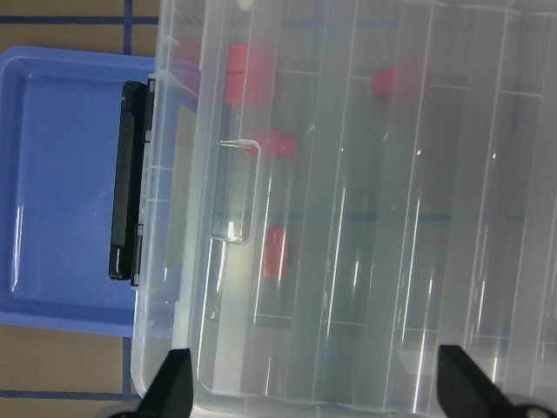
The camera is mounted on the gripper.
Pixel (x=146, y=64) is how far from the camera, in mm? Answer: about 473 millimeters
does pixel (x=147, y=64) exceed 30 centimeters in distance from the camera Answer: yep
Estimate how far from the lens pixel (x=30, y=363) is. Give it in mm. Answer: about 509 millimeters
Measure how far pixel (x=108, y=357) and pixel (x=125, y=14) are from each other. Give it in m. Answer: about 0.425 meters
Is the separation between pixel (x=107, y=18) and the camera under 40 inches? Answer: yep
